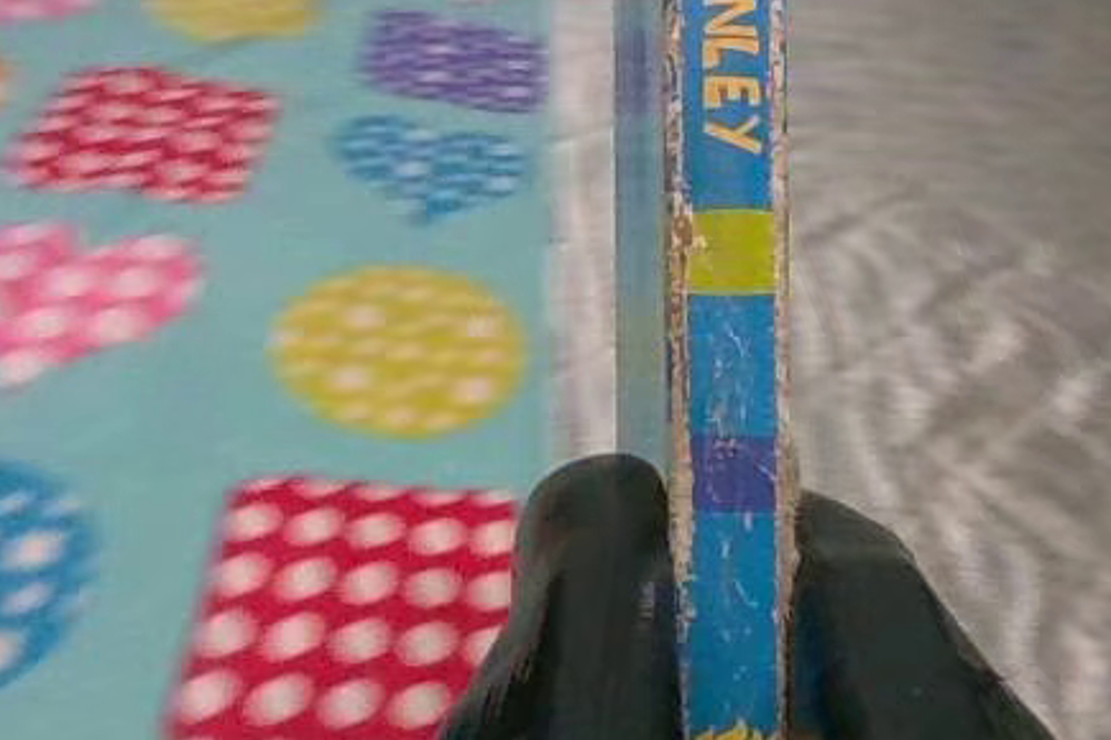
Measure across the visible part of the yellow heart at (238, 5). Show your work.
Physical size ≈ 11.9 cm
Opposite edges: (146, 5), (315, 5)
Size in pixels = 315 - 146 = 169 px
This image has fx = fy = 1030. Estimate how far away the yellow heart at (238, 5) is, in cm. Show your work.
Distance from the camera = focal length * physical size / size in pixels = 1030 * 11.9 / 169 = 72.5 cm
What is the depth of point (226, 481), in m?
0.473
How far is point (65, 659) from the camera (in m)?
0.399
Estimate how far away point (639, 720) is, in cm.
6.2
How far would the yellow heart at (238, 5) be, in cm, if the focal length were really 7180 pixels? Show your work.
Distance from the camera = focal length * physical size / size in pixels = 7180 * 11.9 / 169 = 505.6 cm
